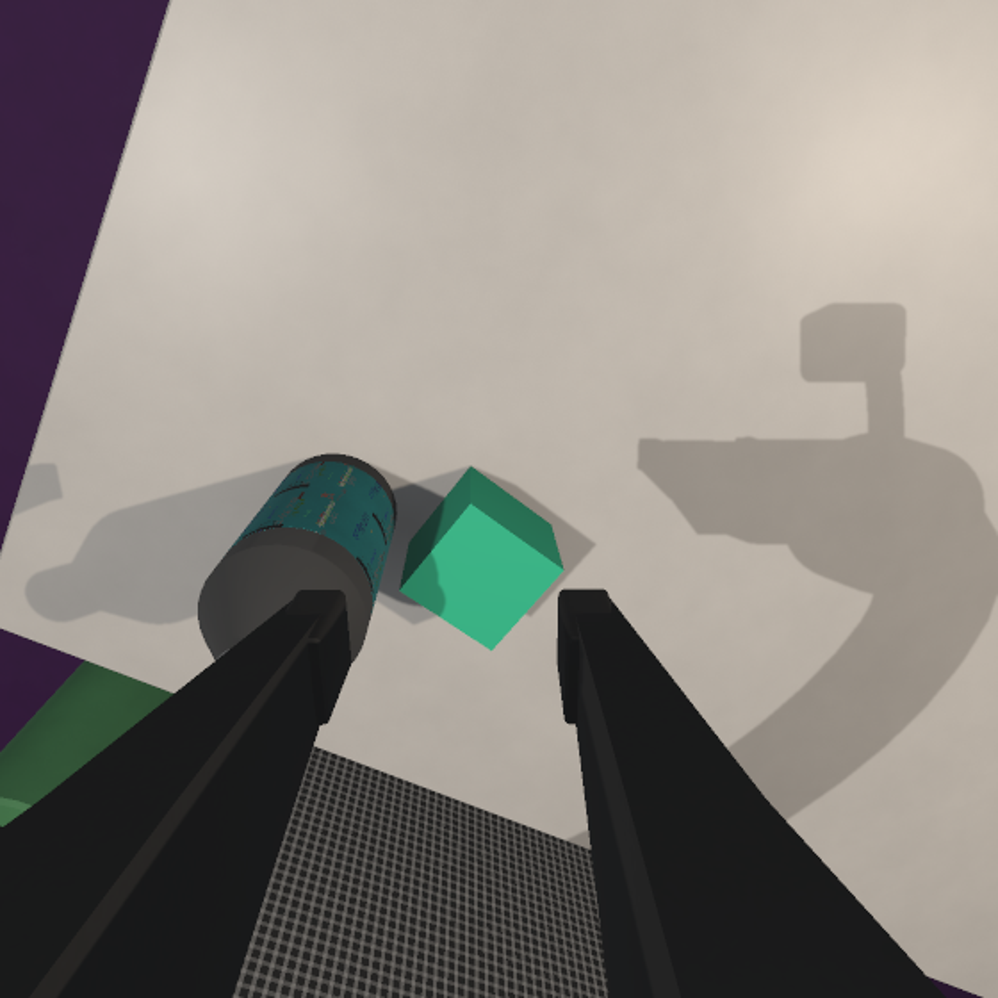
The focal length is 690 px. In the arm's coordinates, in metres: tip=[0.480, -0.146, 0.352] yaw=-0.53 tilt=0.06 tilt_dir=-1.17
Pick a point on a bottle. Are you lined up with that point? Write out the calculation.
Bottle: at (303, 549)
Where the gripper would land: (465, 367)
Error right in the image ~ -0.066 m
Error up in the image ~ -0.050 m
Image right, in the arm's axes = (cos(yaw), sin(yaw)) = (cos(-0.53), sin(-0.53)) = (0.863, -0.506)
Image up, in the arm's axes = (-sin(yaw), cos(yaw)) = (0.506, 0.863)
Move = error right * image right + error up * image up = -0.066 * (0.863, -0.506) + (-0.050) * (0.506, 0.863) = (-0.082, -0.010) m
New position = tip + move = (0.480, -0.146) + (-0.082, -0.010) = (0.398, -0.156) m
Length of the move = sqrt((-0.082)**2 + (-0.010)**2) = 0.083 m
Lined up (within 0.02 m)? 0.083 >= 0.02, so no
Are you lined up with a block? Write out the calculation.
Block: at (482, 560)
Where the gripper would land: (465, 367)
Error right in the image ~ 0.006 m
Error up in the image ~ -0.088 m
Image right, in the arm's axes = (cos(yaw), sin(yaw)) = (cos(-0.53), sin(-0.53)) = (0.863, -0.506)
Image up, in the arm's axes = (-sin(yaw), cos(yaw)) = (0.506, 0.863)
Move = error right * image right + error up * image up = 0.006 * (0.863, -0.506) + (-0.088) * (0.506, 0.863) = (-0.039, -0.079) m
New position = tip + move = (0.480, -0.146) + (-0.039, -0.079) = (0.441, -0.225) m
Length of the move = sqrt((-0.039)**2 + (-0.079)**2) = 0.088 m
Lined up (within 0.02 m)? 0.088 >= 0.02, so no
